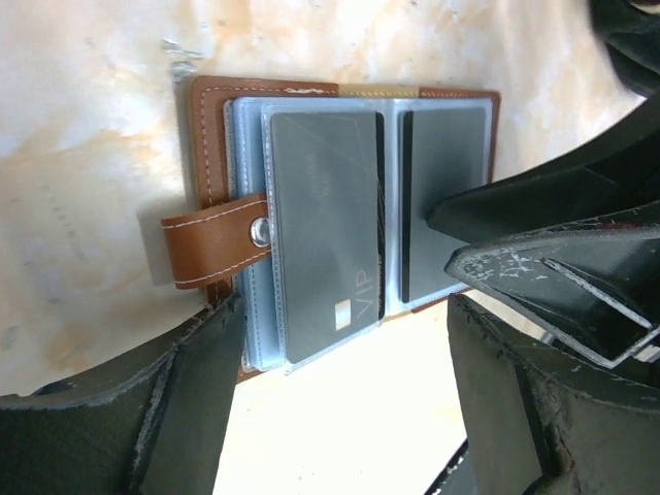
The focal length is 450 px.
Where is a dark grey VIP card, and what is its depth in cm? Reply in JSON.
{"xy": [326, 143], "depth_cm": 15.3}
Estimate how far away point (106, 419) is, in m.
0.064
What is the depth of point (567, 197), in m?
0.193
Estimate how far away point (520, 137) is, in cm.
27.1
